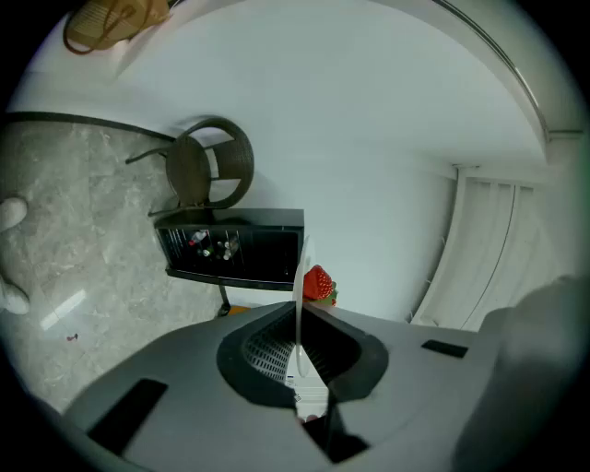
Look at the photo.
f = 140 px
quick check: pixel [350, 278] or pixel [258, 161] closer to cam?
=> pixel [258, 161]
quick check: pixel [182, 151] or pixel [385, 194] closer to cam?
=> pixel [182, 151]
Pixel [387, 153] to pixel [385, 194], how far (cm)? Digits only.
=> 37.9
